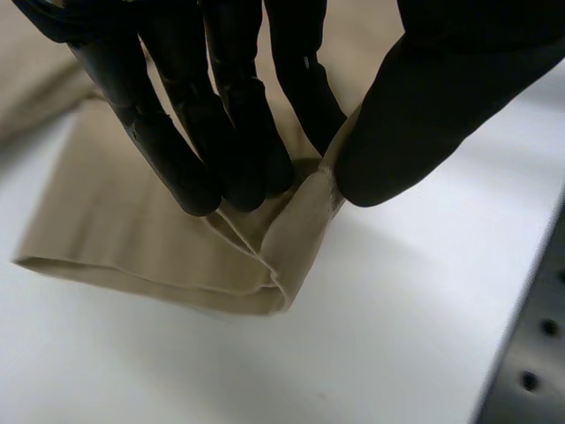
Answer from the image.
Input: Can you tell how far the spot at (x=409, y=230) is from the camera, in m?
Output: The depth is 0.217 m.
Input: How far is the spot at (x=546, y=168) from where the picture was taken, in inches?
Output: I'd estimate 9.1 in.
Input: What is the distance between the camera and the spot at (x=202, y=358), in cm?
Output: The spot at (x=202, y=358) sits about 19.4 cm away.
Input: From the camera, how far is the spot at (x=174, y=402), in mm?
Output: 186 mm or so.
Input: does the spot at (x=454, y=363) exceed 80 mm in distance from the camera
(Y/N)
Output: Y
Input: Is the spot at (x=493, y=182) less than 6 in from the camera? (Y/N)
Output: N
